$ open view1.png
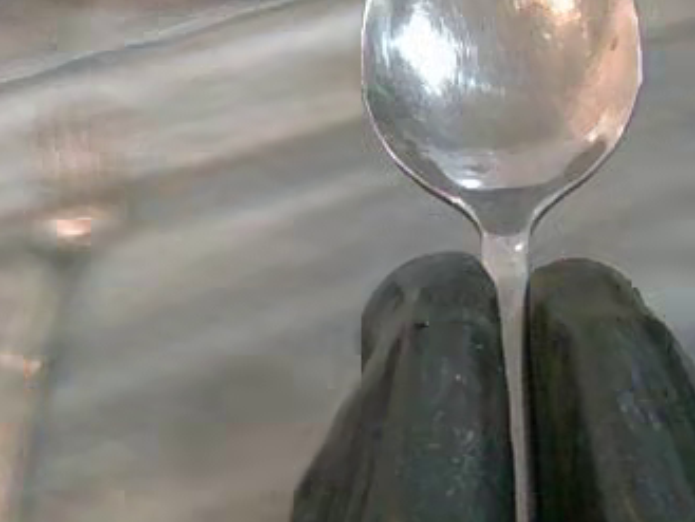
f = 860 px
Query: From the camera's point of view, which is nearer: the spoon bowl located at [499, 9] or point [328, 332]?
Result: The spoon bowl located at [499, 9]
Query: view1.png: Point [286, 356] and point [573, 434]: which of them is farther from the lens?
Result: Point [286, 356]
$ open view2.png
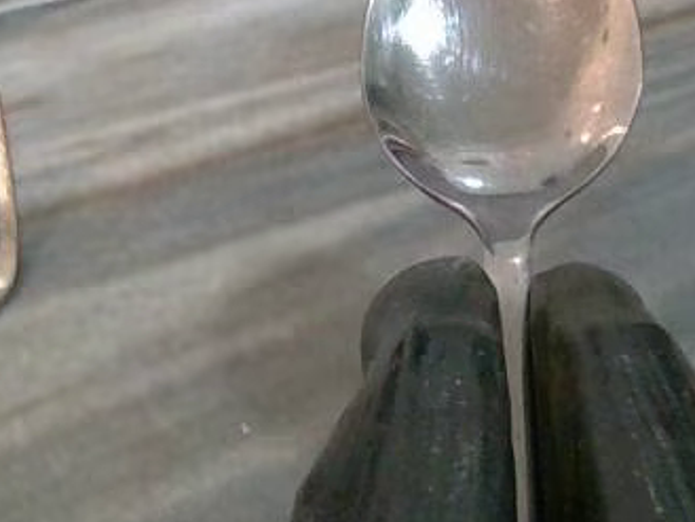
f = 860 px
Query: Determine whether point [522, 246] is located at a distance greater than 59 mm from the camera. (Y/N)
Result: Y
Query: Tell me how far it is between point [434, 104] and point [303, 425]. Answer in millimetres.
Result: 63 mm
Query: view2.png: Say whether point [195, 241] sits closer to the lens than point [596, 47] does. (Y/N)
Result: N
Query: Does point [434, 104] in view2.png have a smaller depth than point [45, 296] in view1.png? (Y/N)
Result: Y
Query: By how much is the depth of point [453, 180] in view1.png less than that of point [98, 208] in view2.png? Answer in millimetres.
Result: 101 mm
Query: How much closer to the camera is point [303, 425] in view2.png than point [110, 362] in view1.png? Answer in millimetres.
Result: 77 mm
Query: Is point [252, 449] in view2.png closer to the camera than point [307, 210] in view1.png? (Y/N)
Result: Y
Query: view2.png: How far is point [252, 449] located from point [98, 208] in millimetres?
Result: 96 mm
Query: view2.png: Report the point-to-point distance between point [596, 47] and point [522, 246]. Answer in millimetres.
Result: 32 mm
